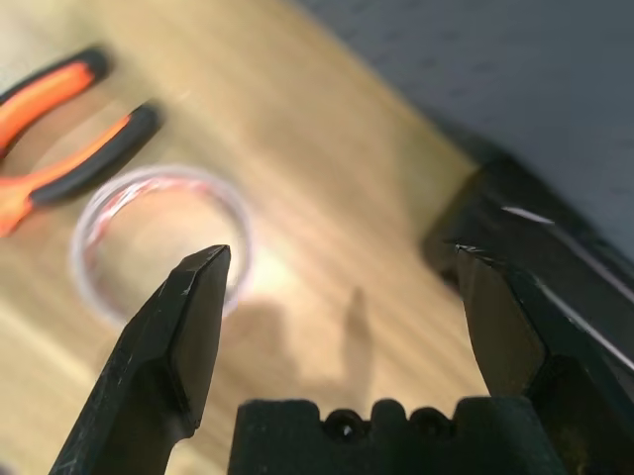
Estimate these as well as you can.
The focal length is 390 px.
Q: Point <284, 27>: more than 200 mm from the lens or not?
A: yes
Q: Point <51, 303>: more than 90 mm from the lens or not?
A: yes
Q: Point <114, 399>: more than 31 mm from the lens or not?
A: yes
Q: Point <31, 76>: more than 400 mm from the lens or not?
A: no
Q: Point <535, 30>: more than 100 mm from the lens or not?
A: yes
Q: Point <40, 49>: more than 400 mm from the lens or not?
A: no
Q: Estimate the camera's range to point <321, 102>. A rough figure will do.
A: 237 mm
